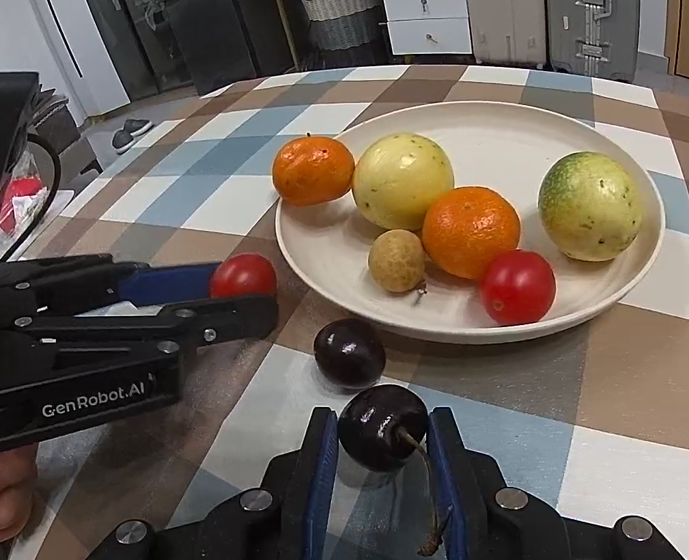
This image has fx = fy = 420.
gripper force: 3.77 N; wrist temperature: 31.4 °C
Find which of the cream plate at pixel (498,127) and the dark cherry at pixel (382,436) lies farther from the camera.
The cream plate.
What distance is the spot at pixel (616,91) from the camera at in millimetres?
Roughly 305 mm.
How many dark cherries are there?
Two dark cherries.
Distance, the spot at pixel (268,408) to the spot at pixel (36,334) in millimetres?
Roughly 97 mm.
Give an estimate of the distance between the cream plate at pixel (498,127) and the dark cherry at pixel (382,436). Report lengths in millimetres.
Roughly 224 mm.
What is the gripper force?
The gripper force is 3.77 N.
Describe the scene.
A table with a checked cloth holds a pale plate of assorted fruit, with more fruit beside it. Two black grippers reach in from the left and the bottom of the view. Cabinets and suitcases stand in the background.
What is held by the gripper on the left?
It is a small red tomato.
